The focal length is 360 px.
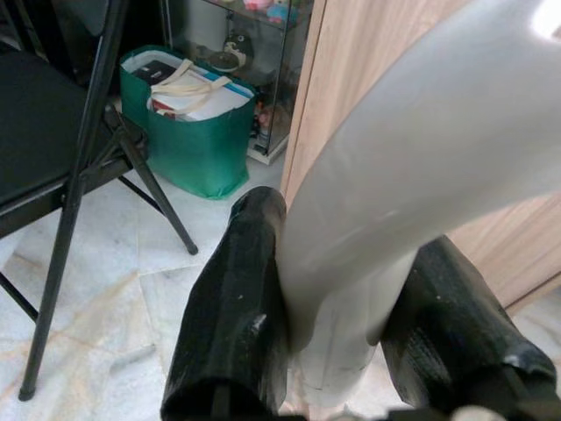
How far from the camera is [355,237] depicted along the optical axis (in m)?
0.07

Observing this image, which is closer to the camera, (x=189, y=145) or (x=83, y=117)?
(x=83, y=117)

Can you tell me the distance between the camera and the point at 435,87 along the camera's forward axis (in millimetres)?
60

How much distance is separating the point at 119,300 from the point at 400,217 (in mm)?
862

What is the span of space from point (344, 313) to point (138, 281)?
34.03 inches

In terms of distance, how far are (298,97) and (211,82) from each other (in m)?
0.38

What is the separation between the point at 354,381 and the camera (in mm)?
87

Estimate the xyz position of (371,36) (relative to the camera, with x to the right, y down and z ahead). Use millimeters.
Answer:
(134, -252, 523)

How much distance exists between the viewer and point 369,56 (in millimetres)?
546

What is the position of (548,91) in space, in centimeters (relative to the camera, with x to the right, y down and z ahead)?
(3.9, -1.7, 5.2)

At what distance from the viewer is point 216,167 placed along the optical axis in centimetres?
96.4

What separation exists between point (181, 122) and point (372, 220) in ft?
2.74

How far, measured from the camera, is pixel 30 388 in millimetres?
649

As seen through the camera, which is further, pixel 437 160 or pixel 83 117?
pixel 83 117

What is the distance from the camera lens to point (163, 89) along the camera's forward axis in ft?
2.91

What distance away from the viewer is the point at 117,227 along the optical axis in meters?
0.91

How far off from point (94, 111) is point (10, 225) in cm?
19.0

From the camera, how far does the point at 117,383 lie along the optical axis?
70.6 centimetres

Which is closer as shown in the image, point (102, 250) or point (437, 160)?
point (437, 160)

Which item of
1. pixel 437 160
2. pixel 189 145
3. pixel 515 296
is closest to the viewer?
pixel 437 160

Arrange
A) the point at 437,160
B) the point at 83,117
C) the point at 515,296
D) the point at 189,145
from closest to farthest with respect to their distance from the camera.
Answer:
1. the point at 437,160
2. the point at 83,117
3. the point at 515,296
4. the point at 189,145

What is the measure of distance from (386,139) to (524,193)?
1.00 inches

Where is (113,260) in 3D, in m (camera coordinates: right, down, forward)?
(-0.410, 0.136, 0.861)
